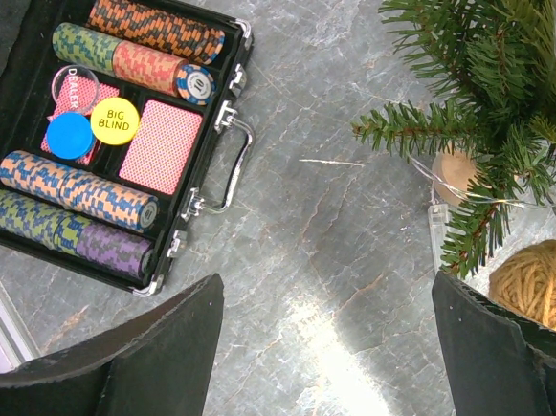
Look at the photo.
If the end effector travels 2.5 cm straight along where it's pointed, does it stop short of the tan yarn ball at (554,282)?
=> No.
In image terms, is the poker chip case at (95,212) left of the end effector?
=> Yes.
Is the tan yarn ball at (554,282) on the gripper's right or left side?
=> Right.
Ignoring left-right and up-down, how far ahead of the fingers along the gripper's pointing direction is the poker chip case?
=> Roughly 19.4 cm.
